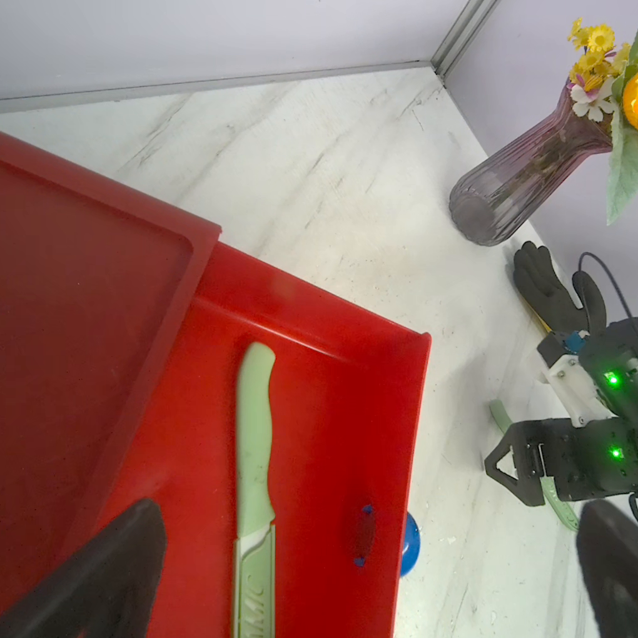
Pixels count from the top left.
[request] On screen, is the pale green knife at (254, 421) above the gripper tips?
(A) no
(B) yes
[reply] B
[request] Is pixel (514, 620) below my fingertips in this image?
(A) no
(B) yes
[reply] B
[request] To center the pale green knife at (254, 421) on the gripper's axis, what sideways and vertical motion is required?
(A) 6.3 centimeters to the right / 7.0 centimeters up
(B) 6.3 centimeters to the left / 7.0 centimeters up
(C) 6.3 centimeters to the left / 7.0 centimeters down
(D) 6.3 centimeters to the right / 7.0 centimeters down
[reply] C
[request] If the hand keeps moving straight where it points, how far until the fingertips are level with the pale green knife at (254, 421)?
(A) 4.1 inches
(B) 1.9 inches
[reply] A
